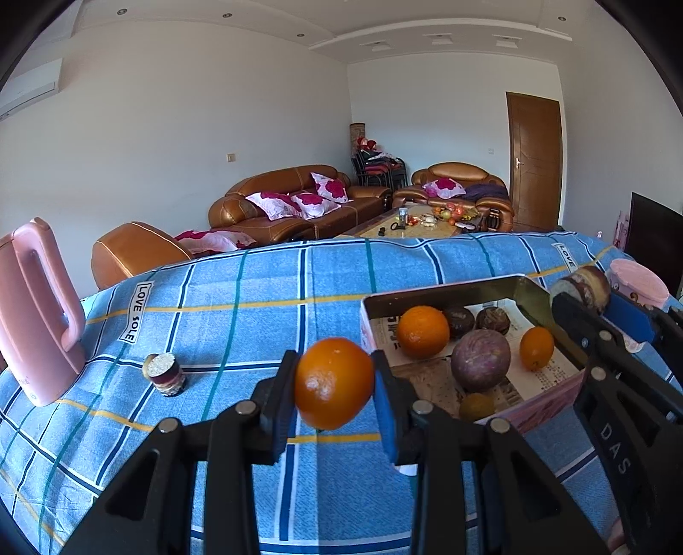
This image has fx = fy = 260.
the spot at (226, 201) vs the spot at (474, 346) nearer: the spot at (474, 346)
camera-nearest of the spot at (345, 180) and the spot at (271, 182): the spot at (271, 182)
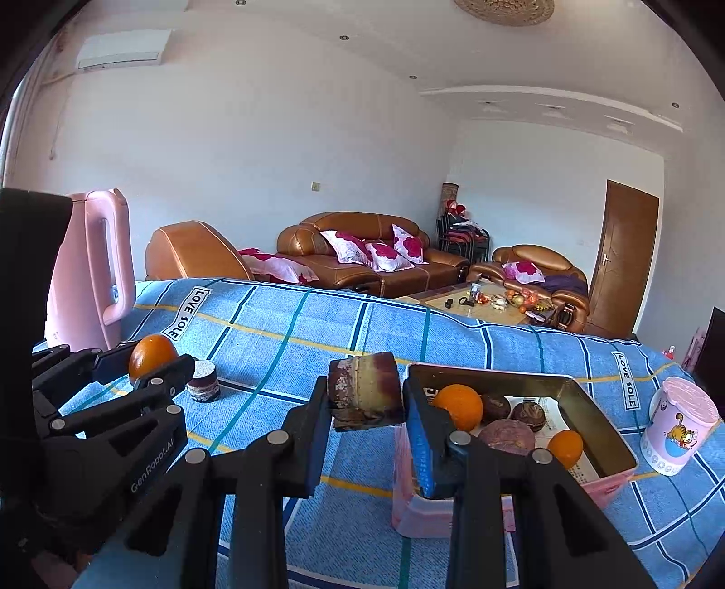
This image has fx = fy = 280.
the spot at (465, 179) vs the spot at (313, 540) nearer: the spot at (313, 540)
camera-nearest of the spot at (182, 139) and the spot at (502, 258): the spot at (182, 139)
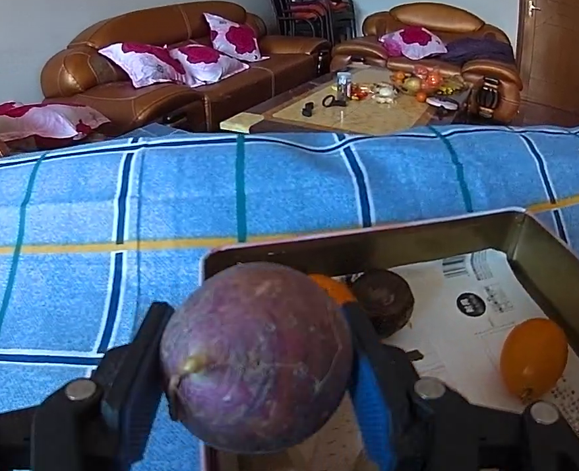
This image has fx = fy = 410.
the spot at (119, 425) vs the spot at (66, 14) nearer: the spot at (119, 425)
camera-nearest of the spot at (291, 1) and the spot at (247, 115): the spot at (247, 115)
